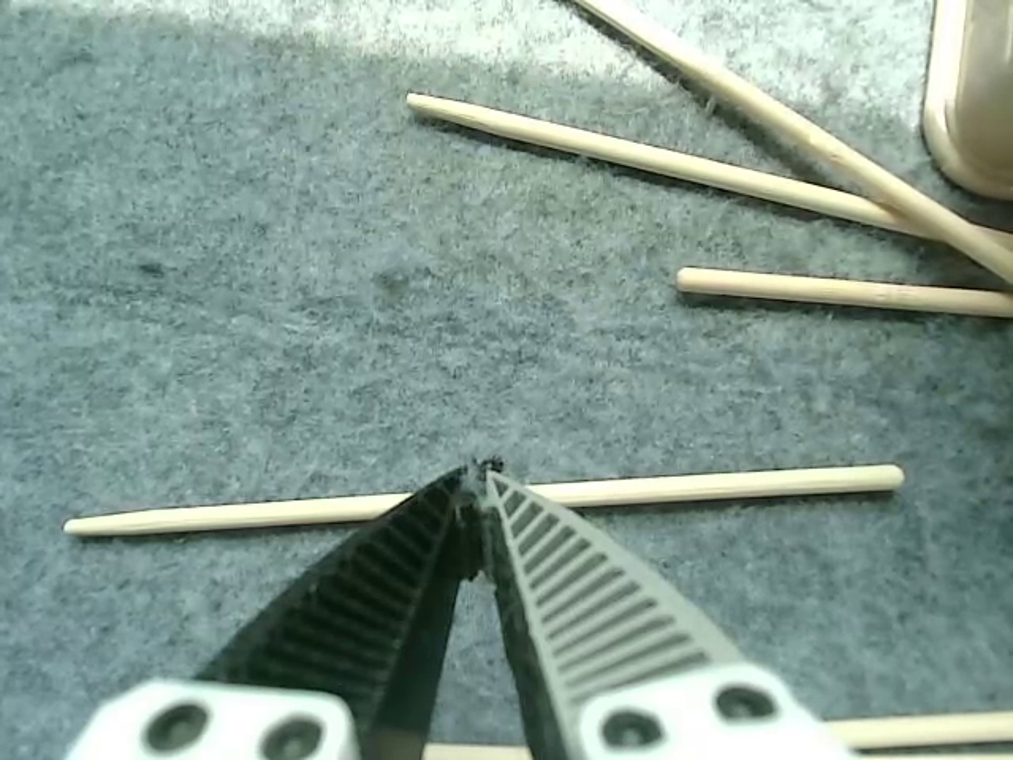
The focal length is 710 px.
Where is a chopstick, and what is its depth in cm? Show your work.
Pixel: (518, 127)
Edges: (407, 100), (912, 221)
Size in pixels = √((912 - 407)² + (221 - 100)²) = 519 px
Real size ≈ 12.5 cm
Depth = focal length · real size / size in pixels = 710 · 12.5 / 519 = 17.1 cm
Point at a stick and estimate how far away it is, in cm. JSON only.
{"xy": [880, 475], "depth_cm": 15.9}
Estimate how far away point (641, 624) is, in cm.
8.9
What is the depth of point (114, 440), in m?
0.176
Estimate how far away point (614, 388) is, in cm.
16.9
